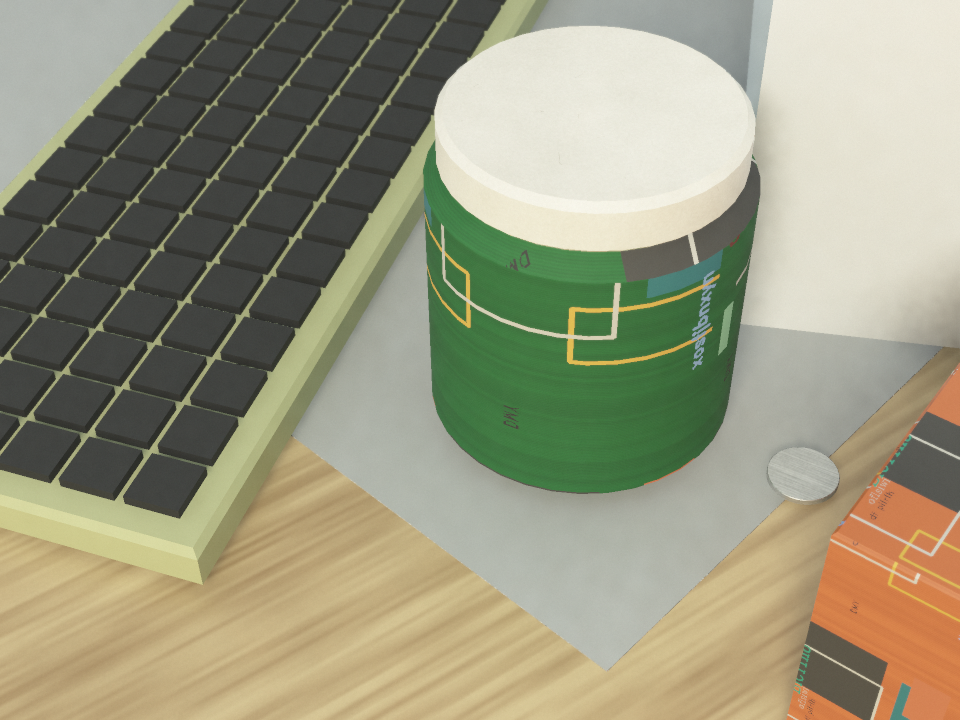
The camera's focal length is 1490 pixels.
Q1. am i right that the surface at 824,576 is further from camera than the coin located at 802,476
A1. No.

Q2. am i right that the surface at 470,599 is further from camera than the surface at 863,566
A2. Yes.

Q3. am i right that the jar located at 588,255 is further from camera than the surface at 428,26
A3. No.

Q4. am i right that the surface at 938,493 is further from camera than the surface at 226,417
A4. No.

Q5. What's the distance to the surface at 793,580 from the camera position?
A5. 38.7 centimetres.

